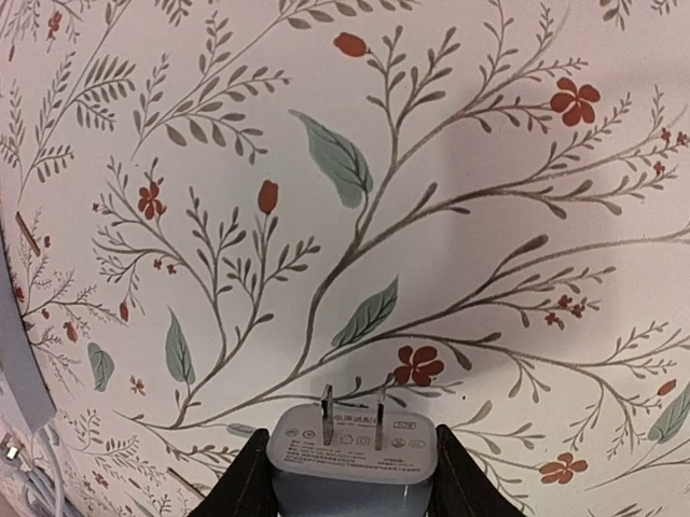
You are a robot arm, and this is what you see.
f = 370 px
- straight-line distance the surface at x=160, y=351 to the surface at x=583, y=30: 184 mm
- range to the surface at x=156, y=201: 116 mm
- closer one (the surface at x=160, y=351, the surface at x=453, y=221): The surface at x=453, y=221
